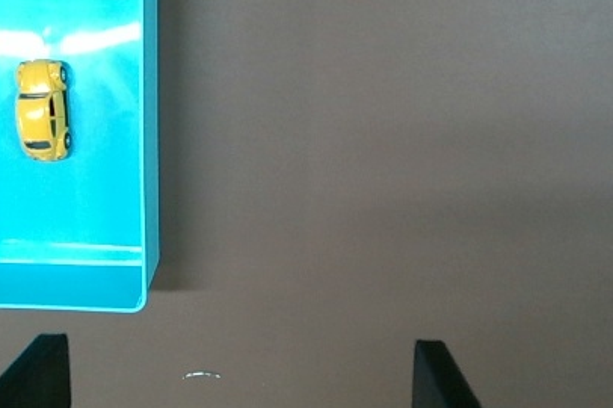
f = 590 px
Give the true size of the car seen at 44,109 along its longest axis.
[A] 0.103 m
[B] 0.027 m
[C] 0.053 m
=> A
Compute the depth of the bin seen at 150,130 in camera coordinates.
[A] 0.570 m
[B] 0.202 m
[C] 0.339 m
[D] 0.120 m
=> A
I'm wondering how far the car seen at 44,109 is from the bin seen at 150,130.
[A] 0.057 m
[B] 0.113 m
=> B
